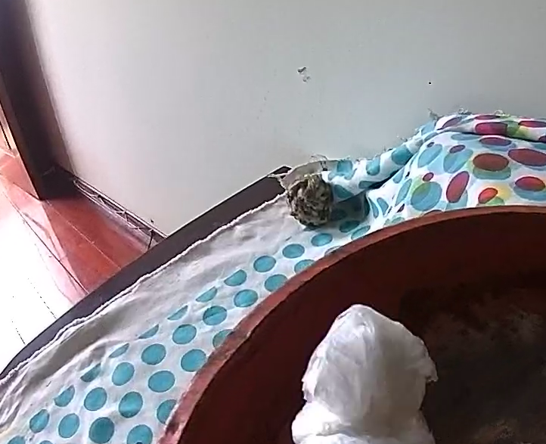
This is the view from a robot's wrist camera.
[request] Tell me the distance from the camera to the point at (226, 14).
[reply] Looking through the camera, the point at (226, 14) is about 56.4 cm away.
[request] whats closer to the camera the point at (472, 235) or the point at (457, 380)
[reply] Of the point at (472, 235) and the point at (457, 380), the camera is closer to the point at (457, 380).
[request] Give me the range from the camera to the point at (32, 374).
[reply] The image puts the point at (32, 374) at a depth of 38.2 cm.
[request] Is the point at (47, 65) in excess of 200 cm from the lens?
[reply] Nope
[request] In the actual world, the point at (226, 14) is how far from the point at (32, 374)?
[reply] A string stretched from the point at (226, 14) to the point at (32, 374) would measure 46.6 cm.
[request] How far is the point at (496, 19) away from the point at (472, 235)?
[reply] The distance separating the point at (496, 19) and the point at (472, 235) is roughly 23.0 cm.
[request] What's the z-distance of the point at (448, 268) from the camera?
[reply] The point at (448, 268) lies at roughly 19.8 cm from the camera.
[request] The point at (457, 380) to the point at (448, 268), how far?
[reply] The distance separating the point at (457, 380) and the point at (448, 268) is roughly 5.3 cm.
